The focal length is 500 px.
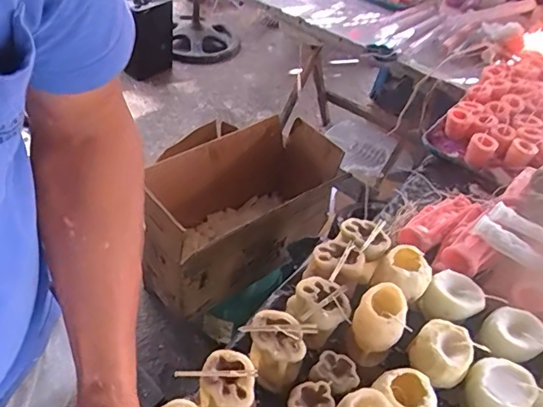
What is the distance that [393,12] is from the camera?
136.5 cm

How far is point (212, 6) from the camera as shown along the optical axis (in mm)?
2457

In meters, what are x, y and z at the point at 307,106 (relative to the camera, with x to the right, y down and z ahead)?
(0.141, -0.384, 1.987)

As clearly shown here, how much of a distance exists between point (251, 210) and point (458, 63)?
25.42 inches

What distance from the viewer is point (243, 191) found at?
4.067 ft

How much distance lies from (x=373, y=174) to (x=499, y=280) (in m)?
0.901

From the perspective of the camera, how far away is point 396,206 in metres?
0.883

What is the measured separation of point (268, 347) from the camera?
0.580 m

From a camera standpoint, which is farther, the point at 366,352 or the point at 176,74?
the point at 176,74

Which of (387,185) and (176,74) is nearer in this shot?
(387,185)

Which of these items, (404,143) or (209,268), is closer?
(209,268)

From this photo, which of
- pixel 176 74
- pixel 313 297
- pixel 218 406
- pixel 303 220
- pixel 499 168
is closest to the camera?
pixel 218 406

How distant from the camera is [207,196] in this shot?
46.32 inches

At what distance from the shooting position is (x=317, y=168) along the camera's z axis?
3.874ft

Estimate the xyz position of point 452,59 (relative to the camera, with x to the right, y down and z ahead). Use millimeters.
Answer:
(457, -365, 1294)

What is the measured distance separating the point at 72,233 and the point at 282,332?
29.0cm

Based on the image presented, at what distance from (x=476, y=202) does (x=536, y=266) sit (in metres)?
0.151

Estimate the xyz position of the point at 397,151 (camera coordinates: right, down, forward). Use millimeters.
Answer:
(417, -174, 1692)

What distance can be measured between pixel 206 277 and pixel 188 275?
3.06 inches

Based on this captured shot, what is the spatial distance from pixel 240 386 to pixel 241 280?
0.606 m

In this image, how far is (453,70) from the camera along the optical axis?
131.0 cm

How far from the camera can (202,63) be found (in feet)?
7.280

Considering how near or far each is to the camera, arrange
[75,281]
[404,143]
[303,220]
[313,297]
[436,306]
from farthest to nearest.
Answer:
[404,143] > [303,220] > [436,306] > [313,297] > [75,281]
